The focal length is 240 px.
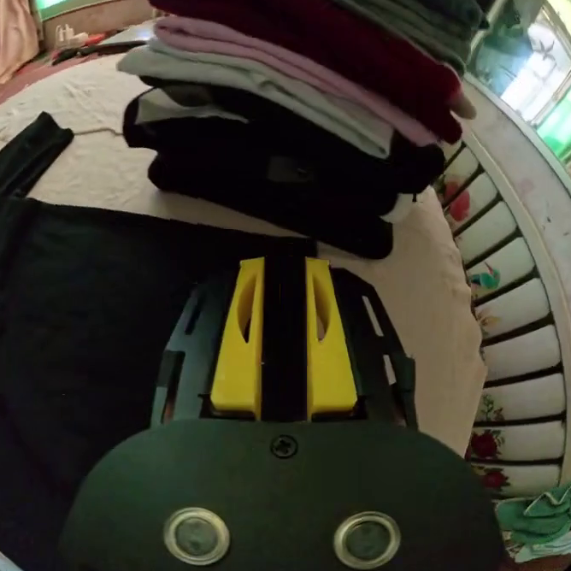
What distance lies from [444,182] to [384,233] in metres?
0.67

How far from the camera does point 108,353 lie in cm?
17.2

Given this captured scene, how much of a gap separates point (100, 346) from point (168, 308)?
0.07m

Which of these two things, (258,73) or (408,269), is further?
(408,269)

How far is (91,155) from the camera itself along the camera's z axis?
243 millimetres

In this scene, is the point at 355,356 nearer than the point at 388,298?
Yes

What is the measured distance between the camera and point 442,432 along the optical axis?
22.2 centimetres

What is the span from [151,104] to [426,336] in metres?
0.38

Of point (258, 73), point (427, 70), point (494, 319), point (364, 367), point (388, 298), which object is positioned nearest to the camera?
point (364, 367)

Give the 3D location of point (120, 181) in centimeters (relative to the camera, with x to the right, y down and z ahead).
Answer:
(-20.9, -12.7, 24.1)

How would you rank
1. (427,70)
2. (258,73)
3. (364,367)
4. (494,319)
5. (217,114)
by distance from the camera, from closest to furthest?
(364,367), (427,70), (258,73), (217,114), (494,319)

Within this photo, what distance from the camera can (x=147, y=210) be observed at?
237 millimetres

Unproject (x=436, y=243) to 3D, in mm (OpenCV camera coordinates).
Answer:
(240, -63, 333)

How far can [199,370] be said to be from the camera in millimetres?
69

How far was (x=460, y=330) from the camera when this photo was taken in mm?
282

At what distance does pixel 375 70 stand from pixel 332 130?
0.200ft

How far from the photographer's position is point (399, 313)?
267mm

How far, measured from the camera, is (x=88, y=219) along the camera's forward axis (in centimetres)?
20.7

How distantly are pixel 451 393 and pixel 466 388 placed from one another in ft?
0.11

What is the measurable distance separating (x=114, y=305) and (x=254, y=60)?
9.70 inches

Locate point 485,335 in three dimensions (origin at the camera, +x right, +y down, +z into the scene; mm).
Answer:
(561, 152, 528)

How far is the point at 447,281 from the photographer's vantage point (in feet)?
1.01

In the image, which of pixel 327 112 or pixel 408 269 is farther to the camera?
pixel 408 269
